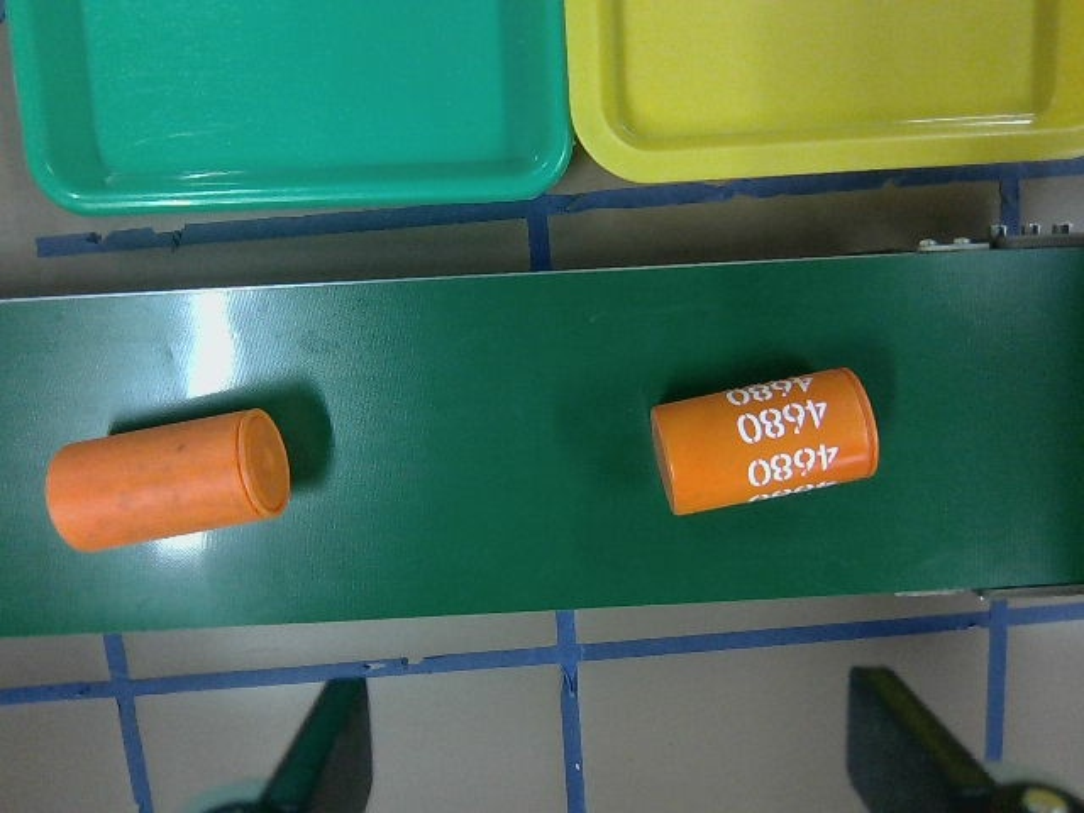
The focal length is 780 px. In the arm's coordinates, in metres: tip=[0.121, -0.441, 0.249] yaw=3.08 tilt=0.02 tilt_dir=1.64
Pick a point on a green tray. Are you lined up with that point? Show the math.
Green tray: pixel (193, 102)
Spot straight below the gripper: (573, 494)
Error right in the image: about -0.179 m
Error up in the image: about 0.183 m
Image right, in the arm's axes = (cos(yaw), sin(yaw)) = (cos(3.08), sin(3.08)) = (-0.998, 0.062)
Image up, in the arm's axes = (-sin(yaw), cos(yaw)) = (-0.062, -0.998)
Move = error right * image right + error up * image up = -0.179 * (-0.998, 0.062) + 0.183 * (-0.062, -0.998) = (0.167, -0.194) m
New position = tip + move = (0.121, -0.441) + (0.167, -0.194) = (0.288, -0.635) m
Length of the move = sqrt(0.167^2 + (-0.194)^2) = 0.256 m
Lined up (within 0.02 m)? 0.256 >= 0.02, so no
